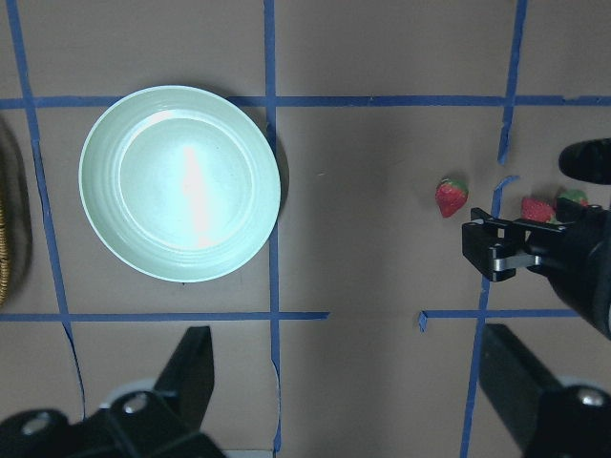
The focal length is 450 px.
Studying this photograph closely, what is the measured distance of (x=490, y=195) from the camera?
47.4 centimetres

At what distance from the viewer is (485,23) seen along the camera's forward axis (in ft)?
1.396

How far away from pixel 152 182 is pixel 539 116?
0.400m

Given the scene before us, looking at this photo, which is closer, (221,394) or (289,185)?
(289,185)

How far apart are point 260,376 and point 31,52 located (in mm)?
418

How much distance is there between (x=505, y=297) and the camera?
0.510 m

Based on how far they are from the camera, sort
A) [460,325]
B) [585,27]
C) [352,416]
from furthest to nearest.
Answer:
[352,416] > [460,325] > [585,27]

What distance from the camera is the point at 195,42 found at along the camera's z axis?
16.76 inches

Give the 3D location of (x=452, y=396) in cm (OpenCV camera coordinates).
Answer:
(17.1, 20.8, 54.7)

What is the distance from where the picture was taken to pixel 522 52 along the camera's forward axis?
17.08 inches

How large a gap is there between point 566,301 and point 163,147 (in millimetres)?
375

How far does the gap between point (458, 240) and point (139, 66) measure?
37.3 centimetres

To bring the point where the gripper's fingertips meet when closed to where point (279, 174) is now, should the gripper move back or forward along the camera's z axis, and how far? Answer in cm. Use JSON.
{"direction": "forward", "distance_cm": 30.4}

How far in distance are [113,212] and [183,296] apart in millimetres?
119

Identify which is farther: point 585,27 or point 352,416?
point 352,416

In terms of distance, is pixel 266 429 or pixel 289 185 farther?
pixel 266 429

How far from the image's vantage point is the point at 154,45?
16.77 inches

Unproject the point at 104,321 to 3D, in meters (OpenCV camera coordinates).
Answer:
(-0.238, 0.107, 0.509)

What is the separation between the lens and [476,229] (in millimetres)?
353

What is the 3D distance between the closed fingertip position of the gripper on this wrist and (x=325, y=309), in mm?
355

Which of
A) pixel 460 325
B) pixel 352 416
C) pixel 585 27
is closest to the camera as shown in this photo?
pixel 585 27

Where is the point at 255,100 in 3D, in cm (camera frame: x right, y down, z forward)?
(-5.7, -12.5, 44.2)

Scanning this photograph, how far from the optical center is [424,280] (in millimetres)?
501

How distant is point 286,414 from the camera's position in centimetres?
55.1

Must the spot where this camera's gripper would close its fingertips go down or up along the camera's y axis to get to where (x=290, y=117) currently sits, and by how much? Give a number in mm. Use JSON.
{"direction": "up", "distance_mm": 148}

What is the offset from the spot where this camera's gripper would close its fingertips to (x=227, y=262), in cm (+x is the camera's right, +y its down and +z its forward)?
(-10.2, -0.1, 31.2)

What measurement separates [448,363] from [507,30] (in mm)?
369
